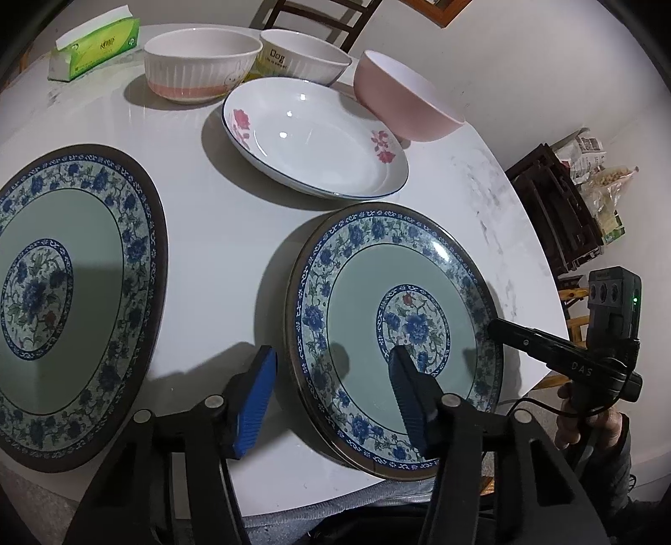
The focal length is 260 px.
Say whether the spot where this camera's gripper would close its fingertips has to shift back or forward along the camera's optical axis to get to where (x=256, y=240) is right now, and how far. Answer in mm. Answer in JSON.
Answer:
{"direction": "forward", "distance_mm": 22}

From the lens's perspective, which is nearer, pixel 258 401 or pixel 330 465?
pixel 258 401

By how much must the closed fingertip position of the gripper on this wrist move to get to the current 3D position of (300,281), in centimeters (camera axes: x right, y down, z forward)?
(-1.7, -3.6, 0.2)

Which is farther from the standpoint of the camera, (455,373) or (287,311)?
(455,373)

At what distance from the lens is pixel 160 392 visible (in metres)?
0.098

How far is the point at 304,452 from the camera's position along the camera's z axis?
0.119 metres

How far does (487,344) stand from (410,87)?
348 mm

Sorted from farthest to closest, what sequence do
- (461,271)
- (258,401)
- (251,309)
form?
(461,271) > (251,309) > (258,401)

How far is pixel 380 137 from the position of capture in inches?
9.20

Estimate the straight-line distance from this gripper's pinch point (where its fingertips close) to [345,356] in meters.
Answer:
0.014

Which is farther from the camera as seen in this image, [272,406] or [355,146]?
[355,146]

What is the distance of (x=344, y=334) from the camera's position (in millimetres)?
148

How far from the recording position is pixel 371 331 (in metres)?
0.158

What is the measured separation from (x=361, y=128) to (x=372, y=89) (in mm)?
47

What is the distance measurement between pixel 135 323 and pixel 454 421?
0.432 feet

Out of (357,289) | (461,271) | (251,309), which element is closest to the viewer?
(251,309)

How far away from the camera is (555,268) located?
128.9 centimetres

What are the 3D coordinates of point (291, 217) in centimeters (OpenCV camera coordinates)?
(-2.9, -4.6, 17.1)

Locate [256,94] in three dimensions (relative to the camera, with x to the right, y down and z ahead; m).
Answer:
(-0.071, -0.173, 0.179)

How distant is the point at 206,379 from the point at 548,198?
88.17 inches

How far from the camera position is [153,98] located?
0.153 meters

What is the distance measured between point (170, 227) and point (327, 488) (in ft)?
0.584

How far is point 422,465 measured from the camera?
0.402 ft

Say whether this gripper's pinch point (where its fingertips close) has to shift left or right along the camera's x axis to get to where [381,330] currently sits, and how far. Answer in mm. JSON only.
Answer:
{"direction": "right", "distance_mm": 30}

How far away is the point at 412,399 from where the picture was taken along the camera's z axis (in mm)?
81

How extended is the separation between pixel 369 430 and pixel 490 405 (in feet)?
0.379

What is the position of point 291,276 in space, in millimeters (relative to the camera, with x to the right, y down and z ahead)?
(-22, -4, 131)
